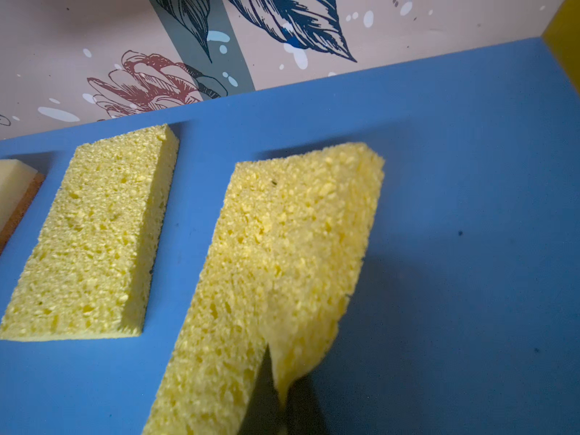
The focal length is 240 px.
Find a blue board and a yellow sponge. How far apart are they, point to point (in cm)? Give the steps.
Blue board: at (483, 342), depth ≈ 9.0 cm
Yellow sponge: at (82, 289), depth ≈ 12.4 cm
Offset in the image plane ≈ 17.6 cm
Depth offset = 12.4 - 9.0 = 3.4 cm
Distance = sqrt(offset in the image plane^2 + depth offset^2) = sqrt(17.6^2 + 3.4^2) = 17.9 cm
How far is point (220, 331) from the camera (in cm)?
9.1
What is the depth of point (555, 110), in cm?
11.8
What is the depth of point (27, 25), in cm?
31.0
